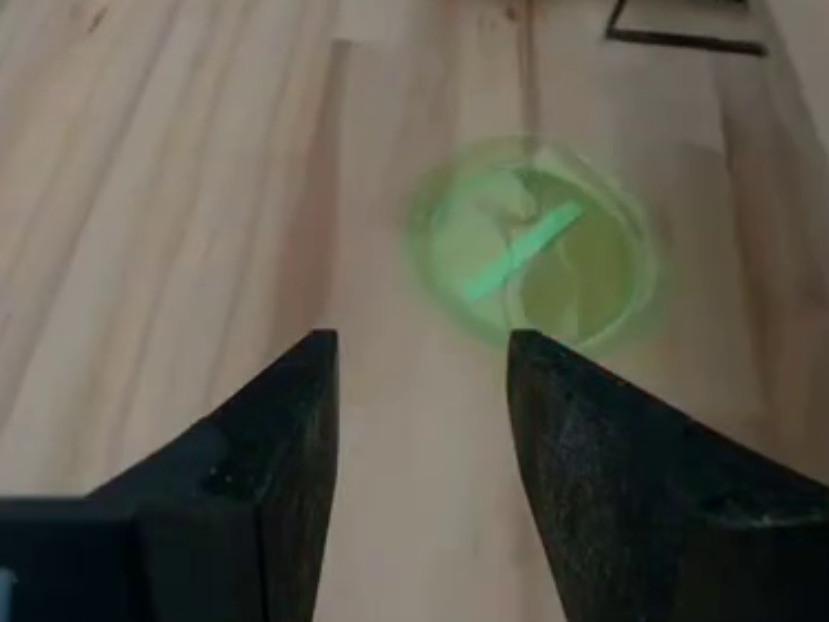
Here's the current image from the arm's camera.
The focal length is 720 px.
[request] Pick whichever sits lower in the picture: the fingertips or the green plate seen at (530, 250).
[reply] The fingertips
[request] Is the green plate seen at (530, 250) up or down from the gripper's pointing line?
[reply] Down
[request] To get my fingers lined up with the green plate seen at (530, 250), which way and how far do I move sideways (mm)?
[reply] Right by 85mm
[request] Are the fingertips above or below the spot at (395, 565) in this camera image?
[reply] Above
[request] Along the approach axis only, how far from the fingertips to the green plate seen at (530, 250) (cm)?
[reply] 30.9cm
